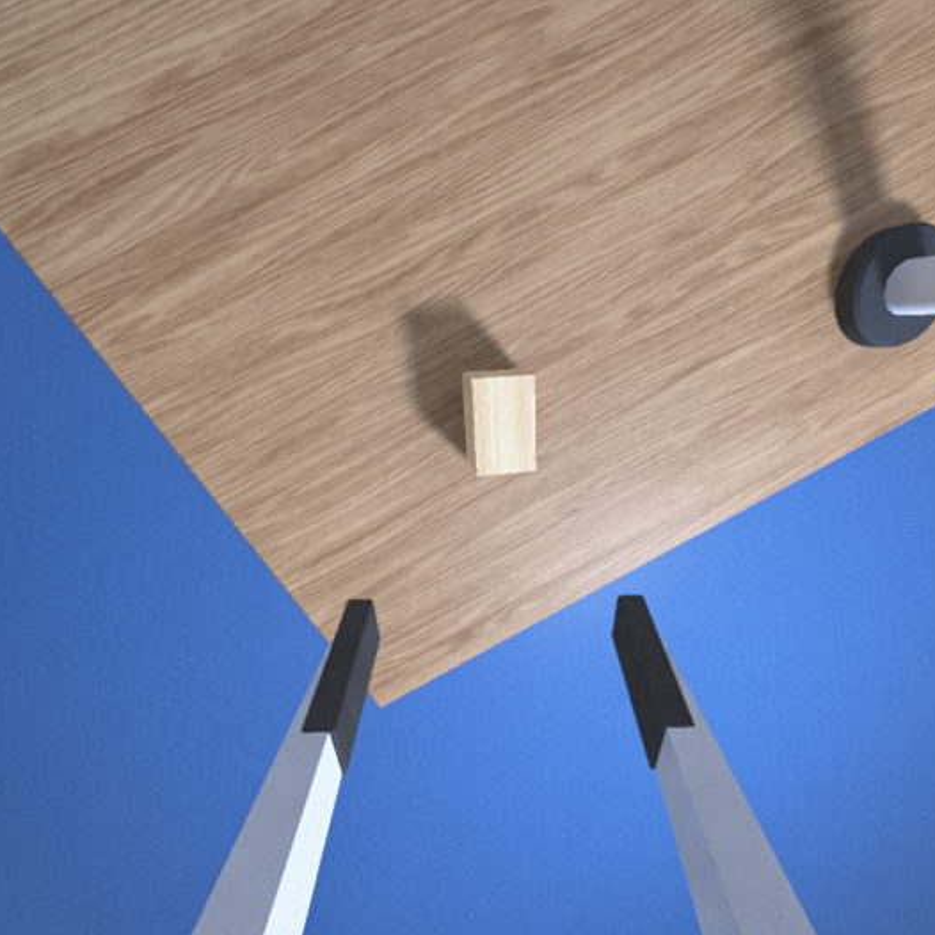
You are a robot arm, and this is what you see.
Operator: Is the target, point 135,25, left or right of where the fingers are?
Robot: left
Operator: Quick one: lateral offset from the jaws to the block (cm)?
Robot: right 0.6
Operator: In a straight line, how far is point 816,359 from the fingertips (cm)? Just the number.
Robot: 40.0
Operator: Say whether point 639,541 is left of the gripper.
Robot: No.
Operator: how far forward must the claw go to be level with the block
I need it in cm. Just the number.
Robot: 19.6
